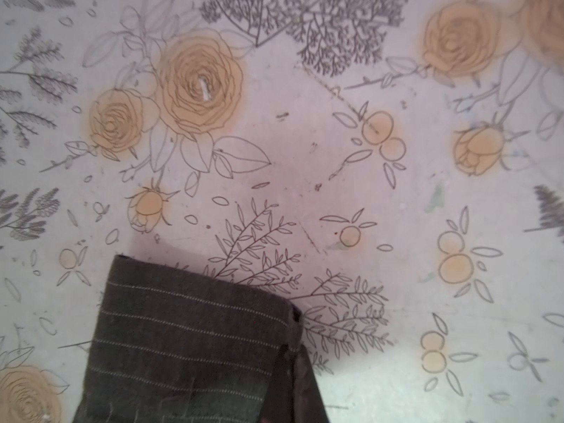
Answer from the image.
Measured from the camera, the closer of the spot at pixel 523,66 and the spot at pixel 73,224 is the spot at pixel 523,66.
In the real scene, the spot at pixel 191,116 and the spot at pixel 133,331 are separated by 9.0 cm, point to point.
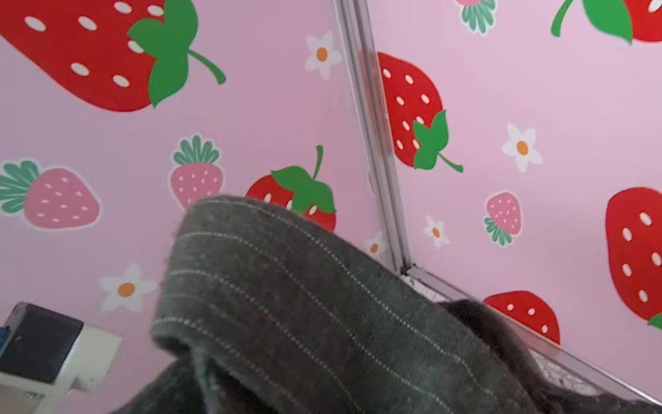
In the real scene, the spot at pixel 432,100 and the spot at pixel 603,326 are separated by 38.7 cm, point to point.
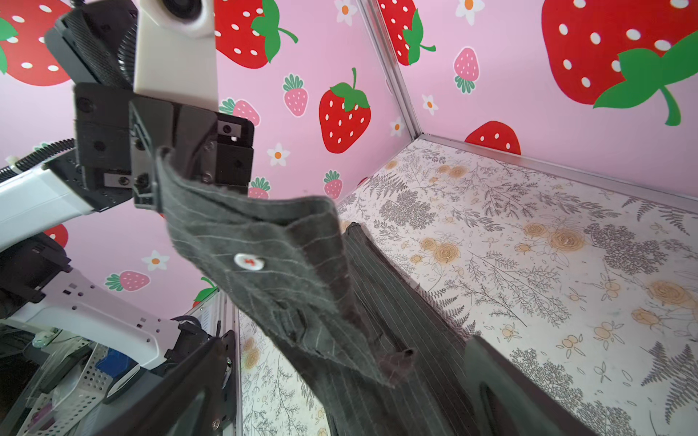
In the real scene, the spot at pixel 338,42 and the spot at pixel 384,252 are separated by 53.3 cm, point to point.
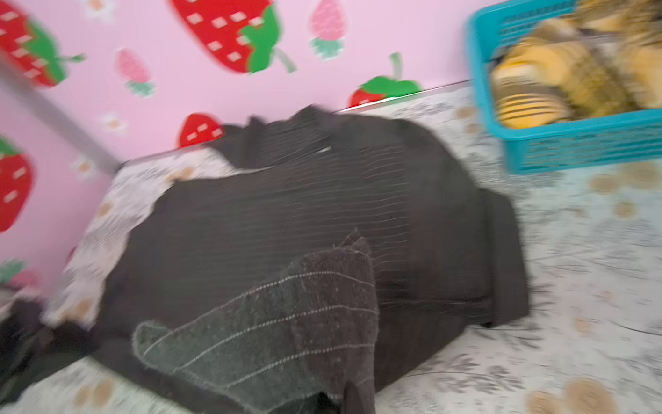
In the real scene, the spot at pixel 289,161 and the spot at pixel 245,6 are separated by 24.7 cm, point to point.
